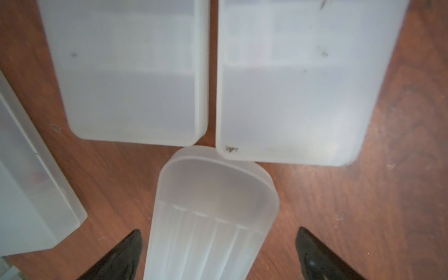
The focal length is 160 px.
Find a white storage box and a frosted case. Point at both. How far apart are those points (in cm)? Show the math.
White storage box: pixel (129, 50), depth ≈ 6.9 cm
Frosted case: pixel (304, 54), depth ≈ 6.6 cm
Gap in the image plane ≈ 7.5 cm
Depth gap = 6.9 - 6.6 = 0.3 cm
Total distance = √(gap in the image plane² + depth gap²) = √(7.5² + 0.3²) = 7.5 cm
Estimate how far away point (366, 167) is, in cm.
10.3
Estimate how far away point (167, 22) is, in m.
0.065
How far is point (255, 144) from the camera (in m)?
0.078
